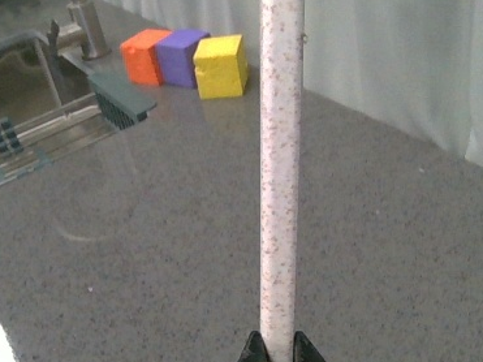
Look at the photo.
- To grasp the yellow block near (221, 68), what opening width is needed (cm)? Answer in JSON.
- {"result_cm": 6.9}
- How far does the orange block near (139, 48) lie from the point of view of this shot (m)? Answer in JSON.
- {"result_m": 0.768}
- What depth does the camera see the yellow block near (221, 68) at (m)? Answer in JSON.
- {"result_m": 0.695}
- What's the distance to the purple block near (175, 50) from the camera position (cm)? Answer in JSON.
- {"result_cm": 73.9}
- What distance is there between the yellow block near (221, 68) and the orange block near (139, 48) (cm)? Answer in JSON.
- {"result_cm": 15.1}
